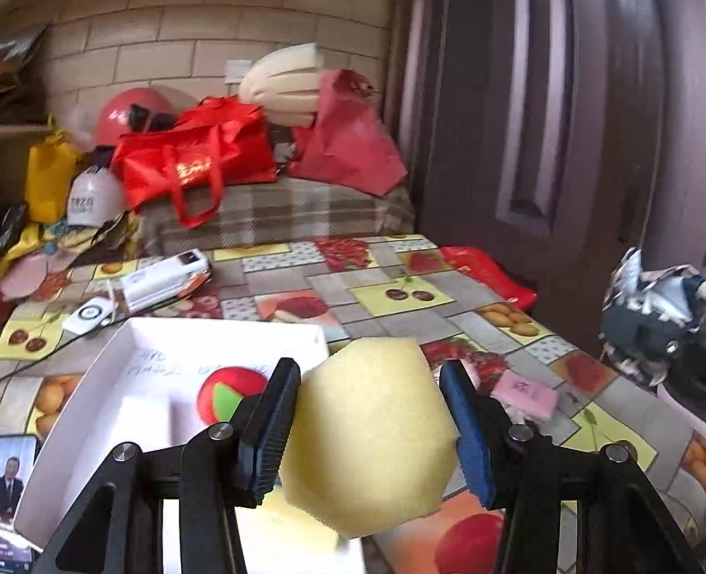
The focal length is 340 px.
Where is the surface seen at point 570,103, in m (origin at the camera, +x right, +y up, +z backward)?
(0.541, 0.466, -0.636)

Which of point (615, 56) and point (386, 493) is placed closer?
point (386, 493)

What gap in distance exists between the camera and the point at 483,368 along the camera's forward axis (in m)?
0.413

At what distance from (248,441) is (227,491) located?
15mm

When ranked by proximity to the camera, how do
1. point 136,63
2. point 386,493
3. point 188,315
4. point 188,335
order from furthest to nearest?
1. point 136,63
2. point 188,315
3. point 188,335
4. point 386,493

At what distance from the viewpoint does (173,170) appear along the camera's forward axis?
684 mm

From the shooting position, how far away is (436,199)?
97.7 centimetres

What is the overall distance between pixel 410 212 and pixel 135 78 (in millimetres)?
1022

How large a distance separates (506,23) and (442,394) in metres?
1.147

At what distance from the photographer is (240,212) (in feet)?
2.661

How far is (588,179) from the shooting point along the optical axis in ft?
2.085

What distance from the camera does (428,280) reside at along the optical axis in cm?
65.9

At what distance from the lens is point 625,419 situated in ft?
0.986

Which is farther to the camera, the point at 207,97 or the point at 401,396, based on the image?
the point at 207,97

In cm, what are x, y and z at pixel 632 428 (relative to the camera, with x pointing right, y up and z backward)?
(34.0, -17.6, -28.4)

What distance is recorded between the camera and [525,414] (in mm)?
307

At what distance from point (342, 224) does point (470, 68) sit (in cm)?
63.3

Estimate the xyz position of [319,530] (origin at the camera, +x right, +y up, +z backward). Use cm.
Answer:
(-2.3, -15.5, -17.6)

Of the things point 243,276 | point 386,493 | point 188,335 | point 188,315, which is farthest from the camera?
point 243,276

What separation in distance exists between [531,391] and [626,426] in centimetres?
15.4

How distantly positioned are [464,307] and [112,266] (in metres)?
0.690

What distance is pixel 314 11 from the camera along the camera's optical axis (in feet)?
3.042

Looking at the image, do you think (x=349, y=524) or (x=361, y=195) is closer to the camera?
(x=349, y=524)
